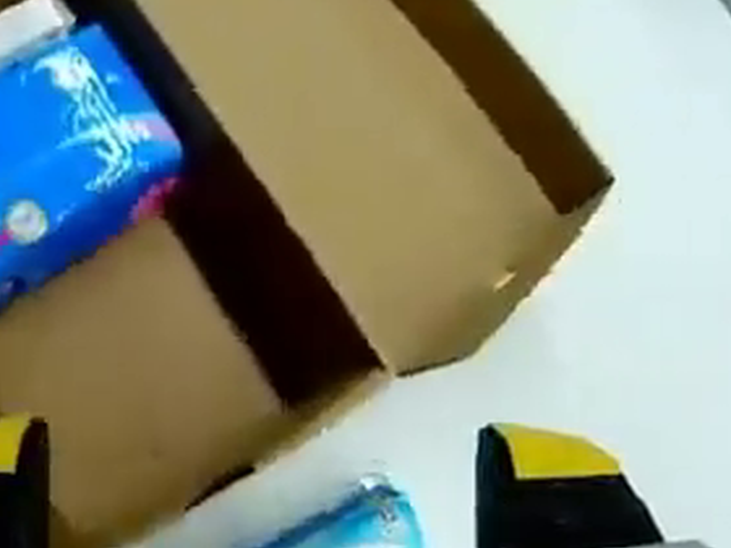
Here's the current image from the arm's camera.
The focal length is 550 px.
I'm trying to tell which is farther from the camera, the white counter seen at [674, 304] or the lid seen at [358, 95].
The white counter
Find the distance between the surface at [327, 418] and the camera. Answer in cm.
About 19.7 centimeters
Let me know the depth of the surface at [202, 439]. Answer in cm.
About 26.2 centimeters
